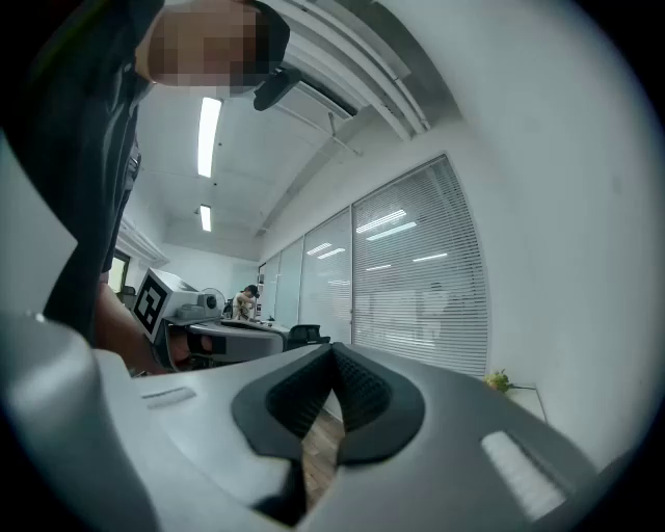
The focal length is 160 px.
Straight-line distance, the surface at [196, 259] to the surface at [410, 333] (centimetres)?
The distance is about 624.6 cm.
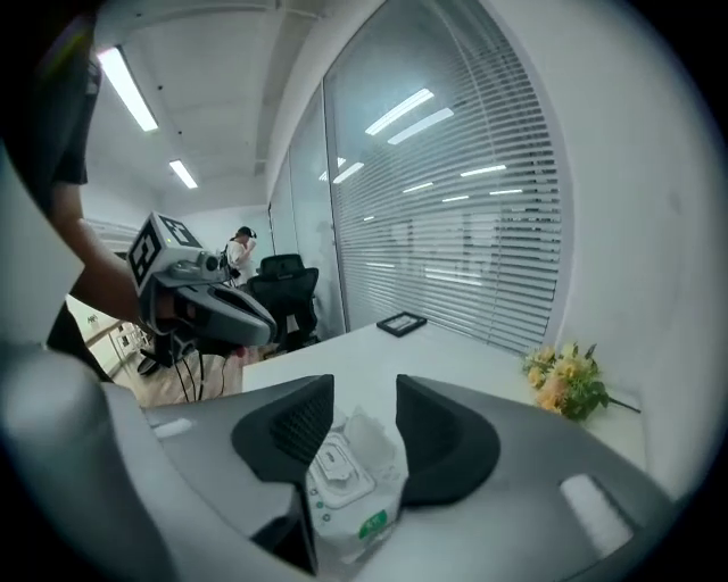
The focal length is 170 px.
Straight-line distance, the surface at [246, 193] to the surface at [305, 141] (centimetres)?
The distance is about 448.7 cm.
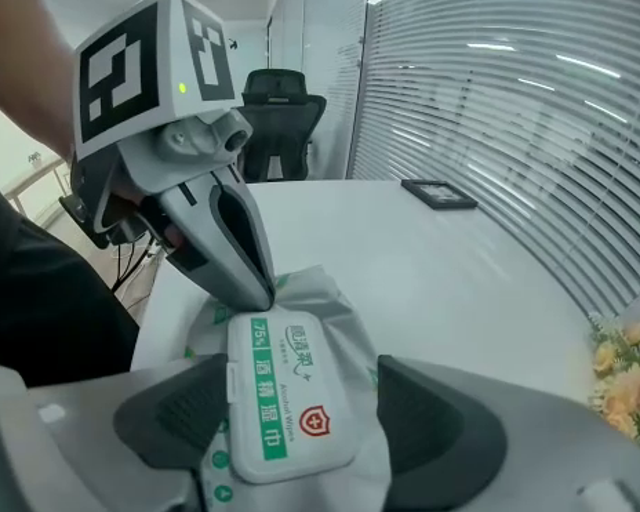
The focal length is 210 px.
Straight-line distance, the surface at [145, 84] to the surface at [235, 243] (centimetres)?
The distance is about 10.6 cm.
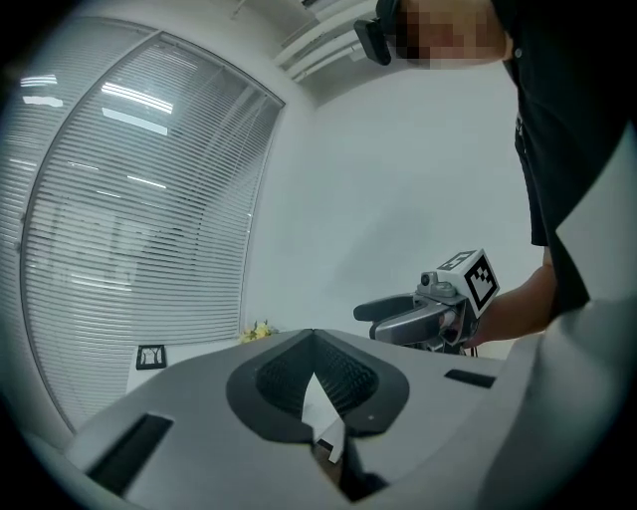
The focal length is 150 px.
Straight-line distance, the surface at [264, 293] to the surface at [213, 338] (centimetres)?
The distance is about 36.8 cm.
